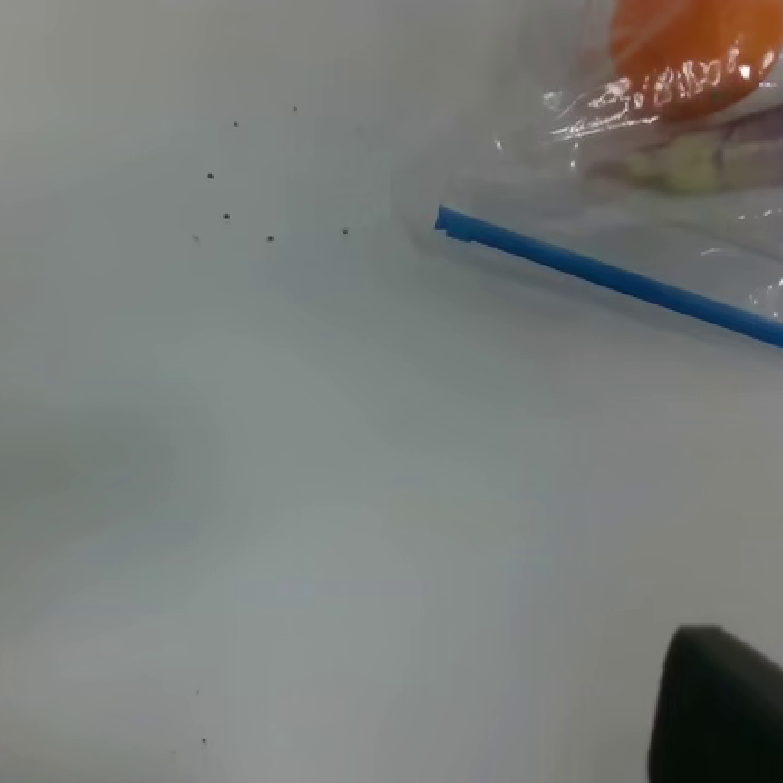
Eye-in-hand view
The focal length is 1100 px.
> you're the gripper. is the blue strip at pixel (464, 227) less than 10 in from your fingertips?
nope
